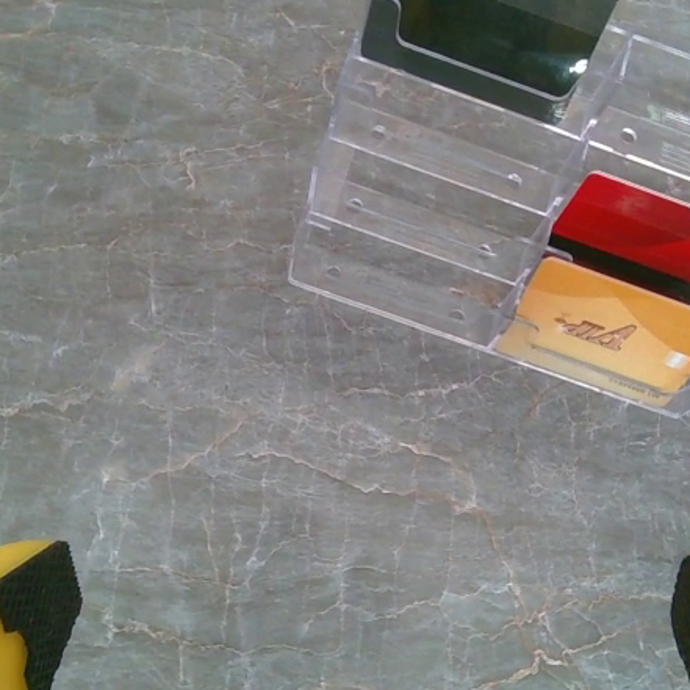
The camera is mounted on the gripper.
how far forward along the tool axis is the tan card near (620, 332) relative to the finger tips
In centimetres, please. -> 17.6 centimetres
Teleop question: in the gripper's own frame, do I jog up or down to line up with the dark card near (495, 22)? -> Up
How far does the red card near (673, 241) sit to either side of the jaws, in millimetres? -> Right: 121 millimetres
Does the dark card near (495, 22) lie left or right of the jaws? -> Right
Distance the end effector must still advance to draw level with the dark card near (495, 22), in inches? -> 7.4 inches
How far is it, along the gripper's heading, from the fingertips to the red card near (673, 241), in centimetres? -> 17.7 centimetres
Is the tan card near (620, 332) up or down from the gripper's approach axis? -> Down
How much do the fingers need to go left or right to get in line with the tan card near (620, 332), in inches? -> Right: 4.2 inches
